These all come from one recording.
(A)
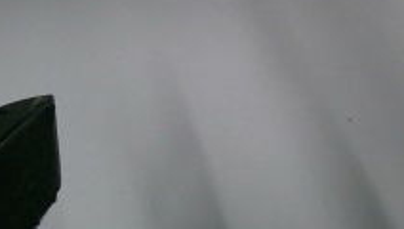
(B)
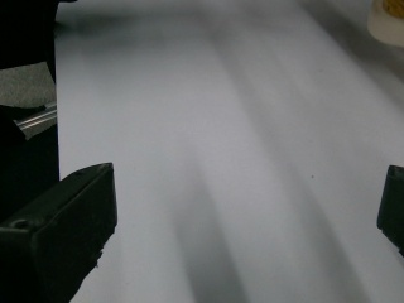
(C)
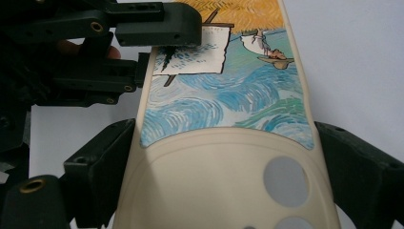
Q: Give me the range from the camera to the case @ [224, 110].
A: 8.2 centimetres
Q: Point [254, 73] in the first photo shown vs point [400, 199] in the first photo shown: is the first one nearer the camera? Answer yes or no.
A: No
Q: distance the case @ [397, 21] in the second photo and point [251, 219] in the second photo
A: 10.9 centimetres
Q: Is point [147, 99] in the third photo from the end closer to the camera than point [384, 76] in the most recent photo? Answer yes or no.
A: Yes
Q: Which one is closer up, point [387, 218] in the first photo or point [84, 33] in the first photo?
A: Point [387, 218] in the first photo
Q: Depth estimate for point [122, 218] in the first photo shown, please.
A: 14.1 centimetres
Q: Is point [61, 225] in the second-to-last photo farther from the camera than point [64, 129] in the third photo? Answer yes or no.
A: No
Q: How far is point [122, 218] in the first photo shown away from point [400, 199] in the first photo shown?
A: 8.8 centimetres
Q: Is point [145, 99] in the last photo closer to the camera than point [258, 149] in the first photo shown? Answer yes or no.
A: Yes
